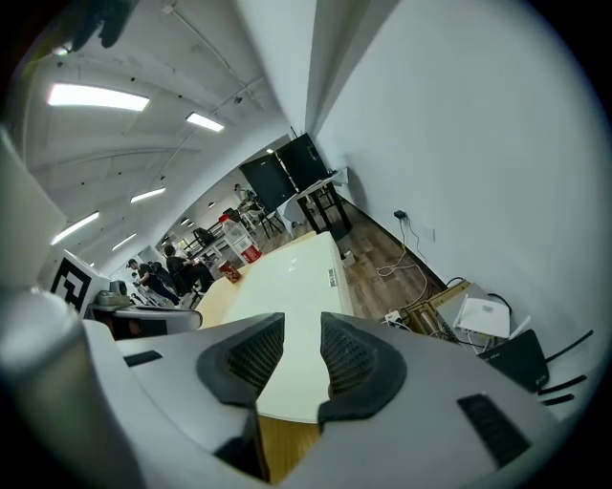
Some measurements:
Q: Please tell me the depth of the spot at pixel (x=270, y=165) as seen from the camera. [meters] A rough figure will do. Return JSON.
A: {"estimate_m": 1.22}
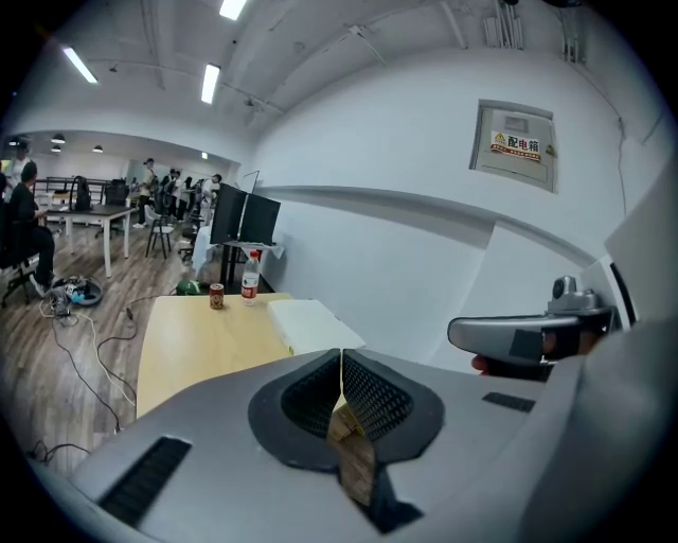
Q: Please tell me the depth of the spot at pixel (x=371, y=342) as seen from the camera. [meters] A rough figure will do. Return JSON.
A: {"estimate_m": 1.11}
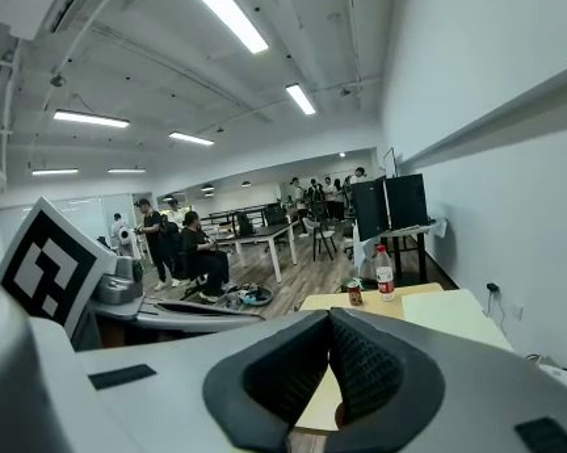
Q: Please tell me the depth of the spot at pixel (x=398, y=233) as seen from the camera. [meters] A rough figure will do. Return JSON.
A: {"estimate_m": 1.53}
